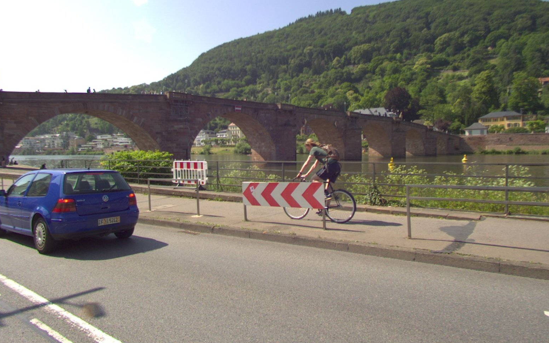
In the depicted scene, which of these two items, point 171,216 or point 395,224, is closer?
point 395,224

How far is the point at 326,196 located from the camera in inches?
270

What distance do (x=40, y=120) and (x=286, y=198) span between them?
162 ft

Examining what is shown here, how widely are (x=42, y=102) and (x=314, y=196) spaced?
5017cm

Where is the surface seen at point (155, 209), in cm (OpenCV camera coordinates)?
(-303, 96, 883)

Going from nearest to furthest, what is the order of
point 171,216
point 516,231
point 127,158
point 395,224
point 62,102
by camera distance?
point 516,231 < point 395,224 < point 171,216 < point 127,158 < point 62,102

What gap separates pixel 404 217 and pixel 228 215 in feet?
13.0

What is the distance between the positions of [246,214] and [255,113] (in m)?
64.9

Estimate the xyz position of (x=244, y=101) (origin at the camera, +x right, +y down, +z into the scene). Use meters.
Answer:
(-6.22, -13.93, 72.12)

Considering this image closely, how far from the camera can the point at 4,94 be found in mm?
41515

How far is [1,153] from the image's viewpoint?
4142cm

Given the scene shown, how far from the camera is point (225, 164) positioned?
11822mm

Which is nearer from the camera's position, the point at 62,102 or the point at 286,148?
the point at 62,102

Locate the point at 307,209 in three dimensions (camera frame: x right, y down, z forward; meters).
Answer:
(0.64, 0.72, 7.03)

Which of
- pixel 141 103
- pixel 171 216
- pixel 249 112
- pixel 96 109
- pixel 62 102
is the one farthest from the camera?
pixel 249 112

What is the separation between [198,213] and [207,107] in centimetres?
5723

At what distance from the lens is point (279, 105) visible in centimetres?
7690

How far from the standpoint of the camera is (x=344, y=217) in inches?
274

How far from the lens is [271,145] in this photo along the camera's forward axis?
78.0 m

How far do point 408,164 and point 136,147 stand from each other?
6088cm

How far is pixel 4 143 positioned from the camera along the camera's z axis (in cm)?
4190

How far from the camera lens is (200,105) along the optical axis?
62.9 meters

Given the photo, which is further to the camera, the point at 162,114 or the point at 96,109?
the point at 162,114
